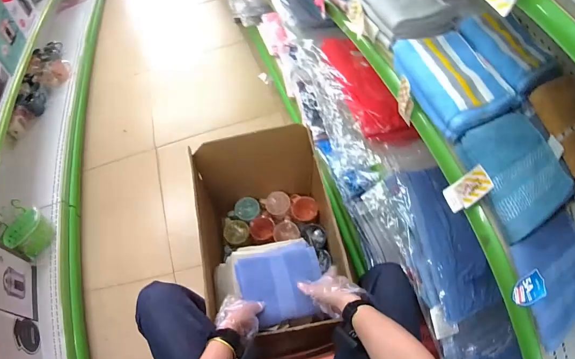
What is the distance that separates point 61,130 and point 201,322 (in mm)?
1294

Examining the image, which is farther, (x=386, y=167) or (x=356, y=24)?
(x=386, y=167)

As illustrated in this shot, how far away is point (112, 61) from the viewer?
1.899 m

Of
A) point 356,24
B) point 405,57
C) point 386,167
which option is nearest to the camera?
point 405,57

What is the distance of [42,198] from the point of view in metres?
1.103

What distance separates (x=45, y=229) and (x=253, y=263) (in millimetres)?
812

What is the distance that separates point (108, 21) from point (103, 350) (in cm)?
240.5

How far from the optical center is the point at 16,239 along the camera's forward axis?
0.947 meters

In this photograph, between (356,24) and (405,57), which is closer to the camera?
(405,57)

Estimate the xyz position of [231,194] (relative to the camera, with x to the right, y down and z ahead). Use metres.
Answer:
(-0.189, 0.052, 1.119)

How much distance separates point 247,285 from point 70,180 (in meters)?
1.023

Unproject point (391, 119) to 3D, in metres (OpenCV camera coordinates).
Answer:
(0.273, -0.152, 0.827)

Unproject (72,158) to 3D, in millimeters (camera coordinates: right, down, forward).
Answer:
(-979, -84, 1287)

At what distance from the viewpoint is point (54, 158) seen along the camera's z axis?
3.987ft

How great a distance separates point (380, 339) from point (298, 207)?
29.39 inches

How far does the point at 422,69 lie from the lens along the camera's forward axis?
1.641ft

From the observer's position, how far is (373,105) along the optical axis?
0.855 metres

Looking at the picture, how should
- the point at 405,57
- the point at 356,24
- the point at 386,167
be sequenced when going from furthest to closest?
the point at 386,167 → the point at 356,24 → the point at 405,57

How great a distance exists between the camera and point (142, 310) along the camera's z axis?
0.575m

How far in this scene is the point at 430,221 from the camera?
0.676 metres

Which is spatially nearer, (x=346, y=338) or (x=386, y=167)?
(x=346, y=338)

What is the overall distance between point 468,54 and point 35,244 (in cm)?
140.7

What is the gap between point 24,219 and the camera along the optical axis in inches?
36.72
